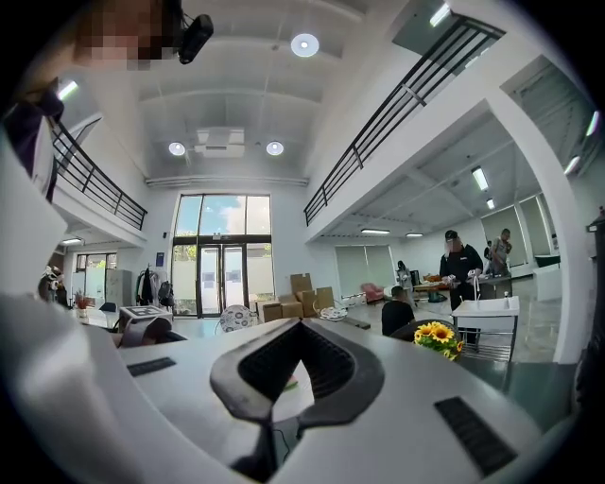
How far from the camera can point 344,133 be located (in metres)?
2.671

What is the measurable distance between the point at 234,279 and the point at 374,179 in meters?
4.413

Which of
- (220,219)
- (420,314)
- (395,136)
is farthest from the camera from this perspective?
(220,219)

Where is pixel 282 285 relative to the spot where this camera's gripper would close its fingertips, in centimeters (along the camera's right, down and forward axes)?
(-64.3, 112.4, 423.8)

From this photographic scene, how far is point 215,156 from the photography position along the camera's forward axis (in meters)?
3.698

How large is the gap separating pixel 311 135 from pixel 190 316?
22.298 feet

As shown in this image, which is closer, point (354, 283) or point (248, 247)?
point (248, 247)

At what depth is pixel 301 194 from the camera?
5195 millimetres

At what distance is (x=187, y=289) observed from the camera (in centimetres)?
363.3

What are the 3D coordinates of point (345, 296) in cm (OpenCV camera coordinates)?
(153.2, 174.1, 491.1)

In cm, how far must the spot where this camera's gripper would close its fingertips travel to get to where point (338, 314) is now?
211.8

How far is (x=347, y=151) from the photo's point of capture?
2562mm

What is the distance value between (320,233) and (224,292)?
3.414 metres

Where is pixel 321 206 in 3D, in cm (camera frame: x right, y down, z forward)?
(53.0, -117.4, 391.8)

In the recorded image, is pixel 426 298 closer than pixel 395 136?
No

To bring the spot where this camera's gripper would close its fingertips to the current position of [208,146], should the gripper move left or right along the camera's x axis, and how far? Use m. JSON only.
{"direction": "left", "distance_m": 2.437}

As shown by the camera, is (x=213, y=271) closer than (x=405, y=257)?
Yes

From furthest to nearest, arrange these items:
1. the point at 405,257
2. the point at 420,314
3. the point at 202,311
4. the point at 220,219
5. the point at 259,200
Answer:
1. the point at 405,257
2. the point at 259,200
3. the point at 220,219
4. the point at 202,311
5. the point at 420,314

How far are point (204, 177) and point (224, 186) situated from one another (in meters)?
0.739

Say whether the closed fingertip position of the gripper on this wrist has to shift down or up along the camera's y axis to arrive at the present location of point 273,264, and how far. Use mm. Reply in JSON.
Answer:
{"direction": "down", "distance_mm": 452}

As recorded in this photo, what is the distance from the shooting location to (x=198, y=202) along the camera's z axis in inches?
166.17

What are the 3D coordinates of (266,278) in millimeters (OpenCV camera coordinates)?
(-1180, 966, 4437)

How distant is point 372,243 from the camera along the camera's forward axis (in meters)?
5.805

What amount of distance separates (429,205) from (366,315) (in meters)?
3.494

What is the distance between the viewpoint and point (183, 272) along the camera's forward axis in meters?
3.698

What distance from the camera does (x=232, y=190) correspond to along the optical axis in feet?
14.580

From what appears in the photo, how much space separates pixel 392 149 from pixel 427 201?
2.269 m
